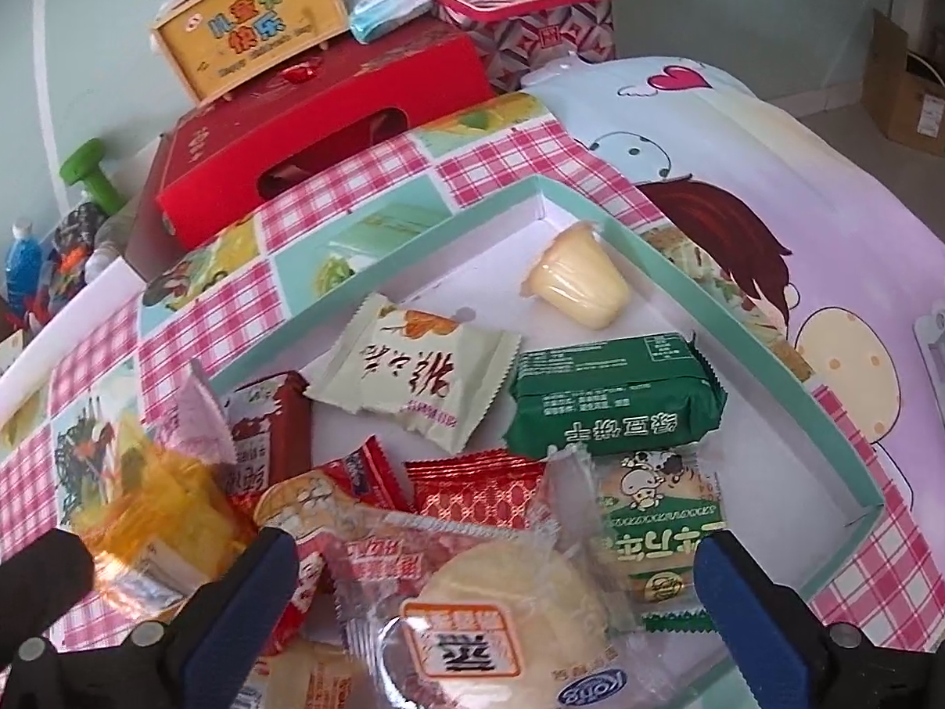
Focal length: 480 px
With respect to the gift box at [328, 130], the snack tray at [781, 380] is positioned to the right in the frame.
direction to move the snack tray at [781, 380] to reach the small case at [253, 24], left or right: left
In terms of distance from the viewer, the small case at [253, 24] is, compared with the snack tray at [781, 380], farther.
The gift box at [328, 130], as compared with the slick rice cracker, is found further to the left in the image.
In image terms, the vertical direction the slick rice cracker must move to reach the jelly cup is up.
